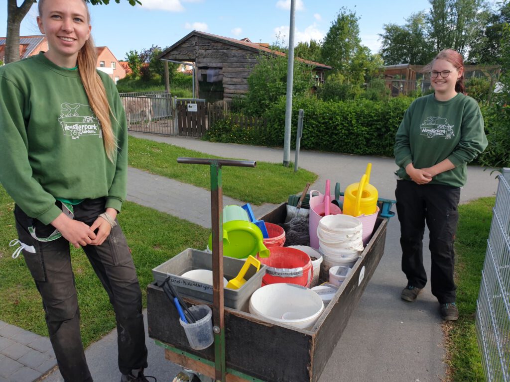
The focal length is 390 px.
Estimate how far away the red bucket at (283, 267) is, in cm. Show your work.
Endpoints: (261, 263), (312, 263)
Real size ≈ 36.0 cm
Apparent size = 312 - 261 = 51 px
Distance = focal length · real size / apparent size = 390 · 36.0 / 51 = 275.3 cm
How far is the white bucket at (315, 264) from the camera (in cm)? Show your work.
Endpoints: (294, 245), (315, 285)
Real size ≈ 35.6 cm
Apparent size = √((315 - 294)² + (285 - 245)²) = 45 px
Distance = focal length · real size / apparent size = 390 · 35.6 / 45 = 308.5 cm
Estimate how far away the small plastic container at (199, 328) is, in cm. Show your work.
Endpoints: (196, 305), (196, 350)
Real size ≈ 22.6 cm
Apparent size = 350 - 305 = 45 px
Distance = focal length · real size / apparent size = 390 · 22.6 / 45 = 195.9 cm
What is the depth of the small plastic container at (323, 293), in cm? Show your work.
Endpoints: (313, 287), (327, 304)
Real size ≈ 15.9 cm
Apparent size = √((327 - 313)² + (304 - 287)²) = 22 px
Distance = focal length · real size / apparent size = 390 · 15.9 / 22 = 281.9 cm
